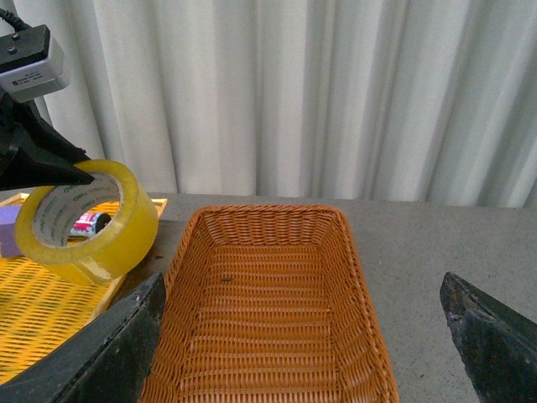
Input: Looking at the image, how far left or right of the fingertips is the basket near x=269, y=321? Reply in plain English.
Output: Roughly 0.8 cm to the left.
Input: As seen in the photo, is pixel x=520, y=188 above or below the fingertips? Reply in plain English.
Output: Pixel x=520, y=188 appears above the fingertips in the photo.
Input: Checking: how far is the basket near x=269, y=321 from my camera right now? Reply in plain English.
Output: The camera is 41.5 cm from the basket near x=269, y=321.
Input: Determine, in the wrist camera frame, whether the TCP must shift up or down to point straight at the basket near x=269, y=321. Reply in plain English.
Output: It's down.
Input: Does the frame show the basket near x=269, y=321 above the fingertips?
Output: No.
